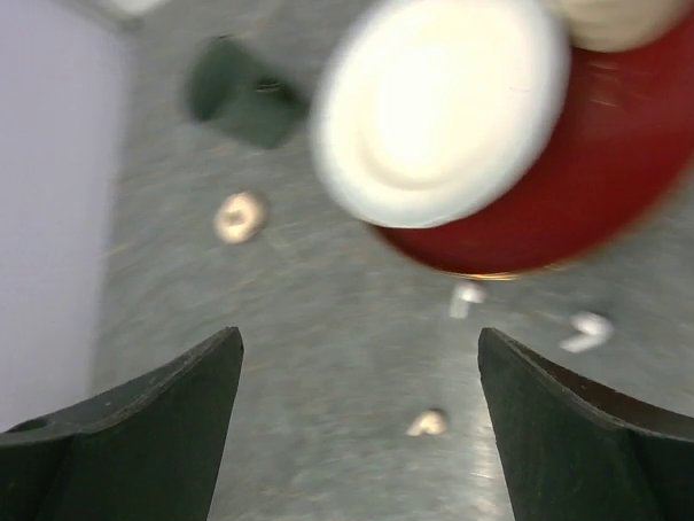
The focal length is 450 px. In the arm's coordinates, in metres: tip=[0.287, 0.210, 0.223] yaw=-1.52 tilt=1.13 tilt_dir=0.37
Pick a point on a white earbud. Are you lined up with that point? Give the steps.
White earbud: pixel (594, 327)
Going straight down, the gripper lands at: (523, 345)
Error right in the picture ≈ 0.049 m
Error up in the picture ≈ 0.012 m
Picture right, in the arm's axes = (cos(yaw), sin(yaw)) = (cos(-1.52), sin(-1.52)) = (0.051, -0.999)
Picture up, in the arm's axes = (-sin(yaw), cos(yaw)) = (0.999, 0.051)
Move = error right × picture right + error up × picture up = 0.049 × (0.051, -0.999) + 0.012 × (0.999, 0.051) = (0.014, -0.048) m
New position = tip + move = (0.287, 0.210) + (0.014, -0.048) = (0.301, 0.162) m
Length of the move = √(0.014² + (-0.048)²) = 0.050 m
Lined up (within 0.02 m)? 0.050 ≥ 0.02, so no
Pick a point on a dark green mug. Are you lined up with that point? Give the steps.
Dark green mug: pixel (268, 117)
Going straight down, the gripper lands at: (523, 345)
Error right in the picture ≈ -0.225 m
Error up in the picture ≈ 0.229 m
Picture right, in the arm's axes = (cos(yaw), sin(yaw)) = (cos(-1.52), sin(-1.52)) = (0.051, -0.999)
Picture up, in the arm's axes = (-sin(yaw), cos(yaw)) = (0.999, 0.051)
Move = error right × picture right + error up × picture up = -0.225 × (0.051, -0.999) + 0.229 × (0.999, 0.051) = (0.217, 0.236) m
New position = tip + move = (0.287, 0.210) + (0.217, 0.236) = (0.504, 0.446) m
Length of the move = √(0.217² + 0.236²) = 0.321 m
Lined up (within 0.02 m)? 0.321 ≥ 0.02, so no
